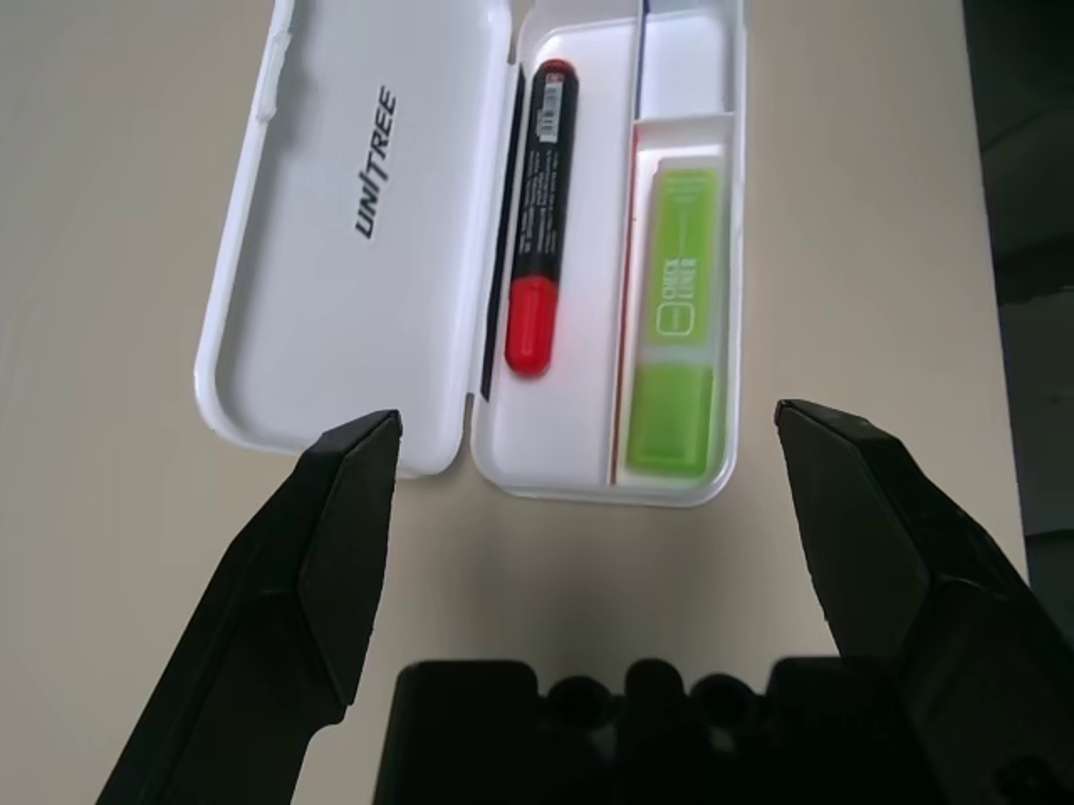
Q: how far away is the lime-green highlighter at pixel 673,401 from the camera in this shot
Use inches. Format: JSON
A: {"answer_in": 8.7}
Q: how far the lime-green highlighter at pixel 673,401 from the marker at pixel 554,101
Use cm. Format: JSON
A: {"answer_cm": 12.4}
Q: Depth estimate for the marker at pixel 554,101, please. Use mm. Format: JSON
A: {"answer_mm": 251}
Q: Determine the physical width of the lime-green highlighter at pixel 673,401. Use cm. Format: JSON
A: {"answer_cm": 2.5}
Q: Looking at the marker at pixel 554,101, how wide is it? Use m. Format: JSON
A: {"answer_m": 0.016}
